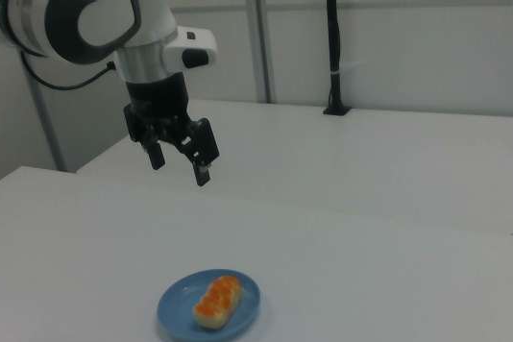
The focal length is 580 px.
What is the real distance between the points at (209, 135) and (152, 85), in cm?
9.9
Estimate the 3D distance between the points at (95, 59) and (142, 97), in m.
0.108
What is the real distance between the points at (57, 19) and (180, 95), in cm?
20.0
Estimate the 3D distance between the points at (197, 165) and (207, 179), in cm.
2.8
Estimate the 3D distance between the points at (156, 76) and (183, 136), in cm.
10.1
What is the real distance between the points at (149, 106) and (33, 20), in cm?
18.1
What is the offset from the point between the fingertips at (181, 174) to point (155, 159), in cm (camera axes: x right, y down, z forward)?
-4.0, -2.3, 1.0
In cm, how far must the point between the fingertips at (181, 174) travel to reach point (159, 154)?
4.8
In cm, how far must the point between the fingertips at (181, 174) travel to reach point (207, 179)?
5.7
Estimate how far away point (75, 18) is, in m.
0.598
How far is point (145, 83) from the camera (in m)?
0.738
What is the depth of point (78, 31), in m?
0.604
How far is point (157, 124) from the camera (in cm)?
80.5
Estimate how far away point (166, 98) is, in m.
0.748
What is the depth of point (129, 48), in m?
0.694
